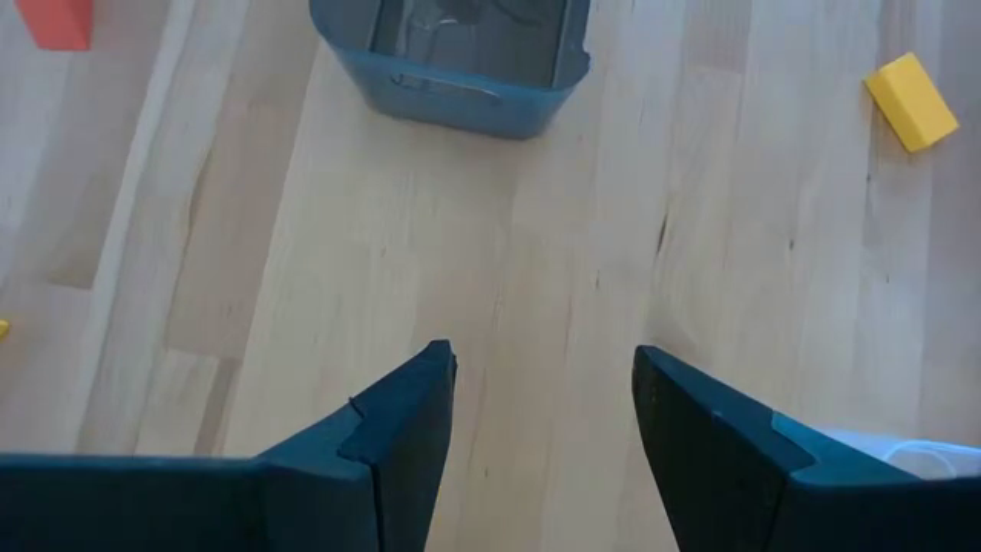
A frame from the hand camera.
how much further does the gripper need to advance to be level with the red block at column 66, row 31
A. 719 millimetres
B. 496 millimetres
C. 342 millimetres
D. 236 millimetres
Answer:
D.
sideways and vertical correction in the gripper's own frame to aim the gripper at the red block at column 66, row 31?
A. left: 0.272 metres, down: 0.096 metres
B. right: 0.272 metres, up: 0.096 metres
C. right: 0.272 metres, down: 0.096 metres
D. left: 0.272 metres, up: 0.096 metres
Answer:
D.
